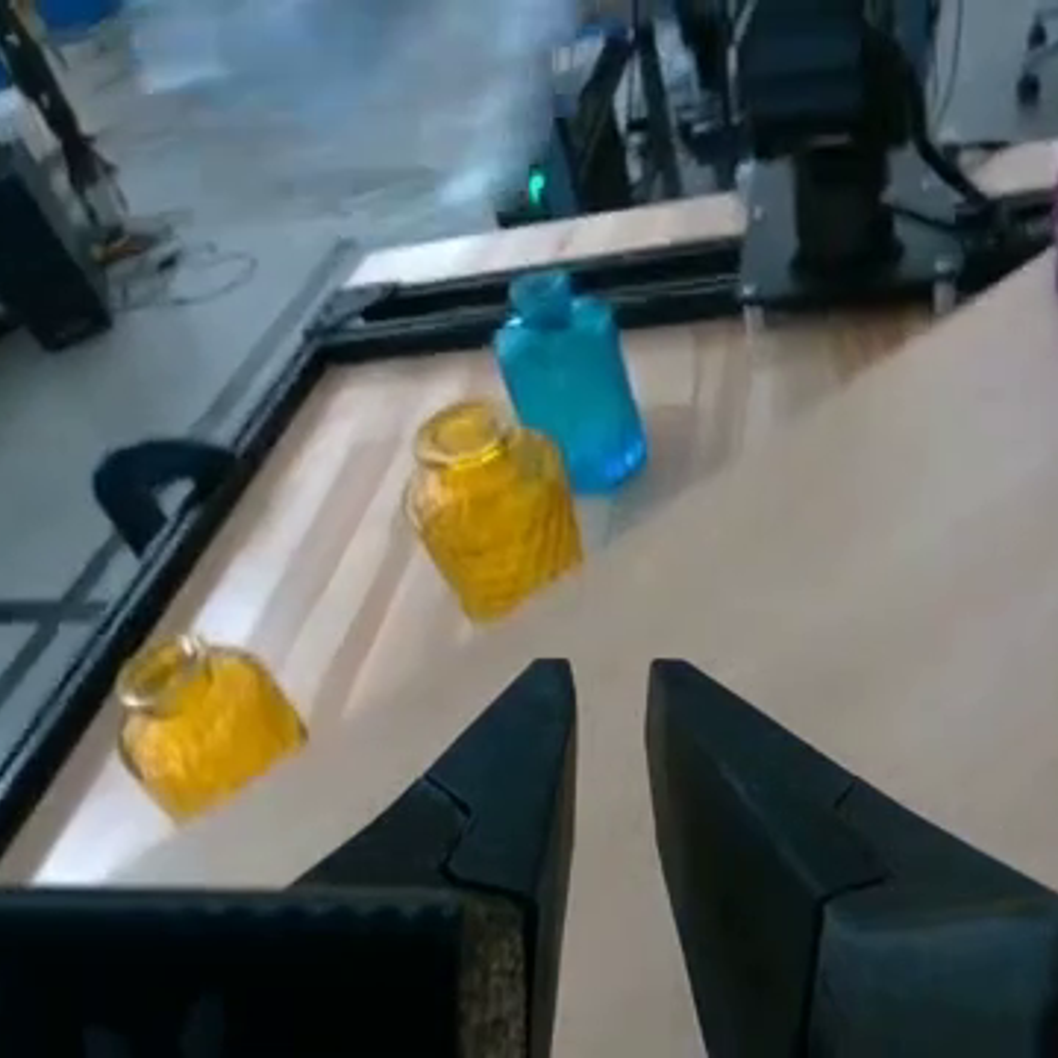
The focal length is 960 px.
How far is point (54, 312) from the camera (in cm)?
329.5
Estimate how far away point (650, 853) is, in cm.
18.2
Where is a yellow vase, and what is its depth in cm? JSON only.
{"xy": [213, 721], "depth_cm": 34.1}
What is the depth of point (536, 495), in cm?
40.5
